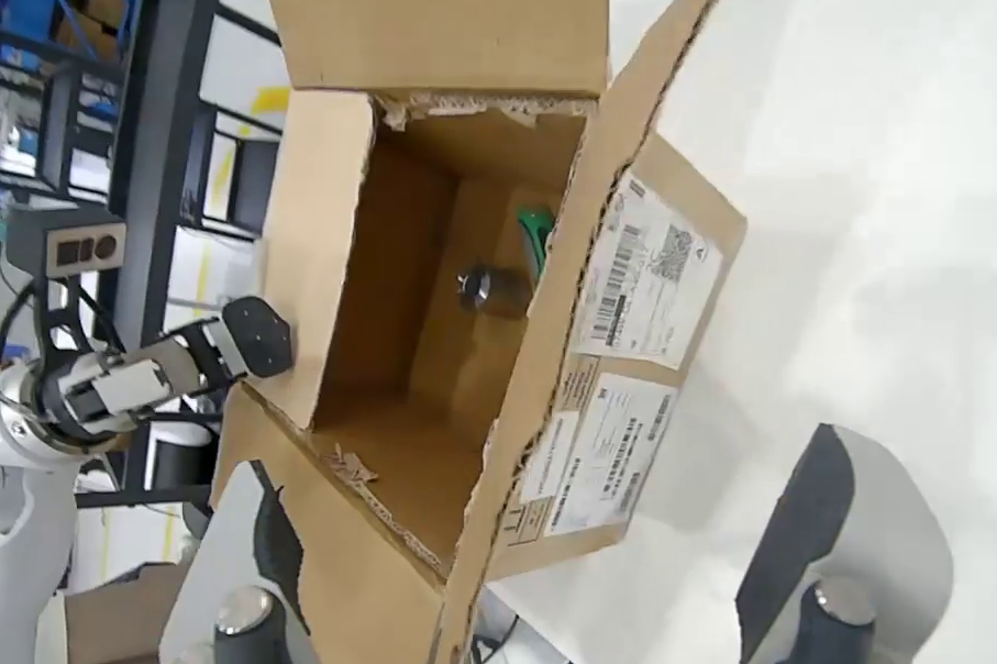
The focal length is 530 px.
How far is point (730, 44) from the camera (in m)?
0.34
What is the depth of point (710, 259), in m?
0.31
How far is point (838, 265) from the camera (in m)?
0.30
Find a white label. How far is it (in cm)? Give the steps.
Pixel: (650, 280)
Edges: (623, 356), (674, 210)
Size in the image = √((674 − 623)² + (356 − 210)²) = 155 px
Physical size ≈ 7.9 cm
Distance from the camera = focal length × physical size ÷ size in the image = 530 × 7.9 ÷ 155 = 27.0 cm
